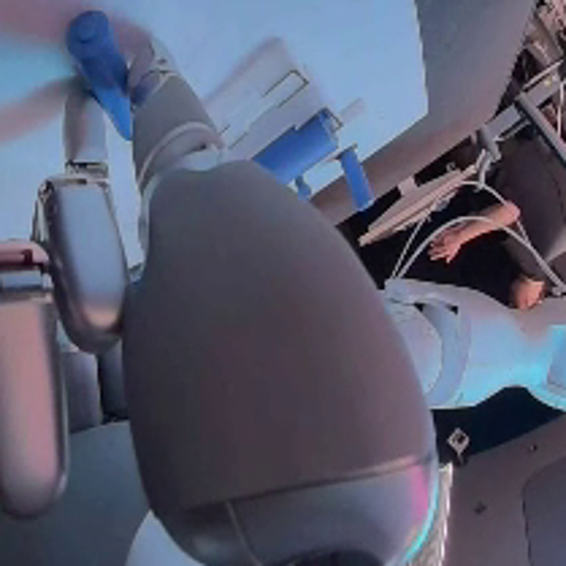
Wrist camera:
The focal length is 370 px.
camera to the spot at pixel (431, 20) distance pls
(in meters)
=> 0.206 m
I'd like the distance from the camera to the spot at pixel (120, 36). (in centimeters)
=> 9.7 cm
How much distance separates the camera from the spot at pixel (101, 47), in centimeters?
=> 8.7 cm
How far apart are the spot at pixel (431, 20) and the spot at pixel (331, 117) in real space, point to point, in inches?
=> 3.6 in
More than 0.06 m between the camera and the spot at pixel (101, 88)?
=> yes
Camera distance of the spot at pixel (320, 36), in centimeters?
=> 15.9 cm
